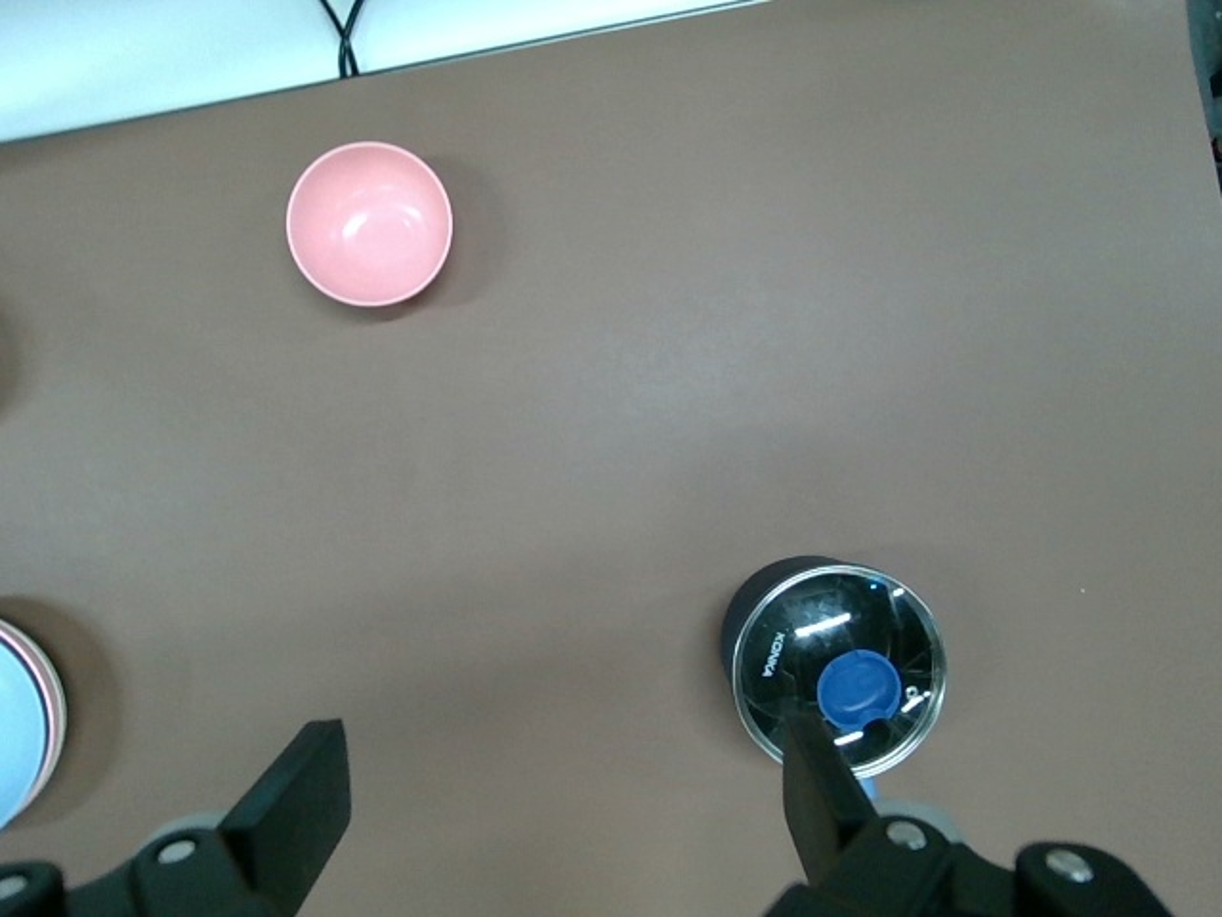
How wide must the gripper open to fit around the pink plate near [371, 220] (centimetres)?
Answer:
13
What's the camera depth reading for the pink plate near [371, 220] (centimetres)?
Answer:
65
